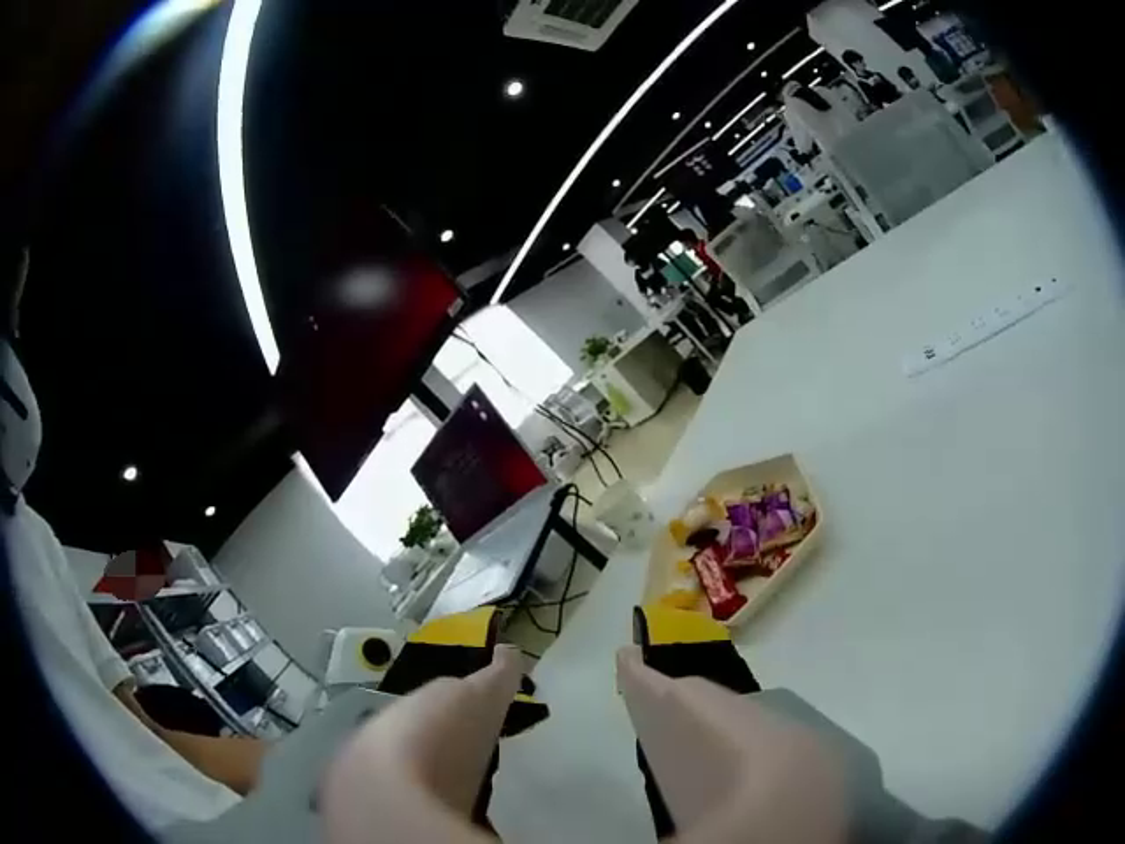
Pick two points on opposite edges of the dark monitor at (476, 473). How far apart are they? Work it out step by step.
True size: about 21.7 cm
Opposite edges: (442, 427), (503, 510)
Size in the image = sqrt((503 - 442)^2 + (510 - 427)^2) = 103 px
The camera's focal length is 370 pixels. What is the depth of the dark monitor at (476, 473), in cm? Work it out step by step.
Distance = focal length * true size / size in the image = 370 * 21.7 / 103 = 78.0 cm
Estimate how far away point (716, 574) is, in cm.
30.5
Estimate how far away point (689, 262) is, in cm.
345.7
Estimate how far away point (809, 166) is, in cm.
347.5
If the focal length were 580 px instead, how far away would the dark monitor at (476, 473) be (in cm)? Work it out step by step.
Distance = focal length * true size / size in the image = 580 * 21.7 / 103 = 122.2 cm
